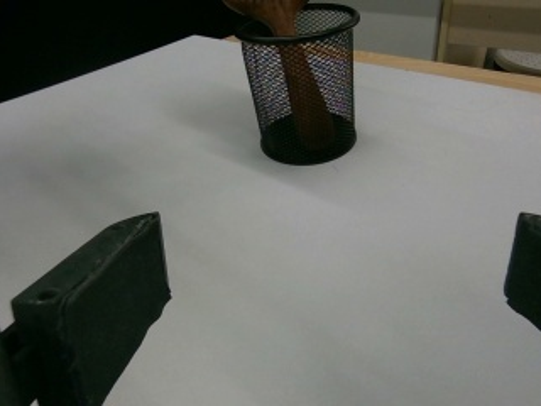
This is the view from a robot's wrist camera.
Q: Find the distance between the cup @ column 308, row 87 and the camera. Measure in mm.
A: Roughly 254 millimeters
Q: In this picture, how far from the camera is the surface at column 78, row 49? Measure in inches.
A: Roughly 36.1 inches
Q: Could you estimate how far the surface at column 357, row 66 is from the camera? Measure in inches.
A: Roughly 17.4 inches
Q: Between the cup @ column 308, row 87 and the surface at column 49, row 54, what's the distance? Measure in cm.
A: Roughly 84.9 centimeters
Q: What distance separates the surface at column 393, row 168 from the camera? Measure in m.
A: Roughly 0.270 meters
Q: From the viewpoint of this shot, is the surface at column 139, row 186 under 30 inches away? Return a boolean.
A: True
